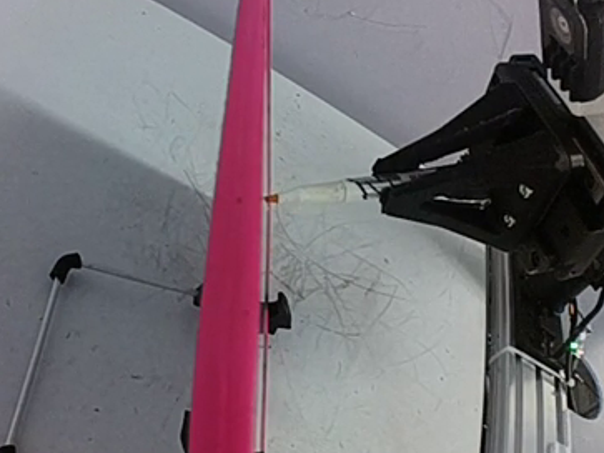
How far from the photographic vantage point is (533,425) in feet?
1.595

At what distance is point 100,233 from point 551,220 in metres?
0.309

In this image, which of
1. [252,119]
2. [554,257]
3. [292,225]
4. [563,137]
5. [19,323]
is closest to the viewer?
[252,119]

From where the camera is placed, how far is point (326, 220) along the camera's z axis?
1.816 feet

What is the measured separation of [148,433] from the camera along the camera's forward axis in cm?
32.2

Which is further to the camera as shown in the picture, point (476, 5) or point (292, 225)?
point (476, 5)

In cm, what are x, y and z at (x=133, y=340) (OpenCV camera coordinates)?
(-11.0, 7.7, 36.0)

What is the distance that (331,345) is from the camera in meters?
0.448

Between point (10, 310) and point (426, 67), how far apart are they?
22.62 inches

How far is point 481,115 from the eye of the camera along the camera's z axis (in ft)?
0.816

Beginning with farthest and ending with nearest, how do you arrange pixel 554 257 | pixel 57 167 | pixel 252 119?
pixel 57 167, pixel 554 257, pixel 252 119

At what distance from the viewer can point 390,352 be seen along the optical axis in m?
0.476

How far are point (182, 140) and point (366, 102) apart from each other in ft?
1.025

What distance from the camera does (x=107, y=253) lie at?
0.395m

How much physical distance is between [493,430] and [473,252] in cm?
24.5

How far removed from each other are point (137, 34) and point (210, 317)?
635 millimetres

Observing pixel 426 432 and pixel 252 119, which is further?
pixel 426 432

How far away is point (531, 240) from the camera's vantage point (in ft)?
0.853

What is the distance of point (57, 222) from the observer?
390 millimetres

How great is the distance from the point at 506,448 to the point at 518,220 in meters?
0.289

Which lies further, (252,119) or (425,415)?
(425,415)

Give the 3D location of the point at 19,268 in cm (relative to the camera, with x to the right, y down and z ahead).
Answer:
(-18.9, 3.0, 34.8)

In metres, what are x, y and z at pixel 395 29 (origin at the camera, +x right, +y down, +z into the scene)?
(0.122, -0.248, 0.685)
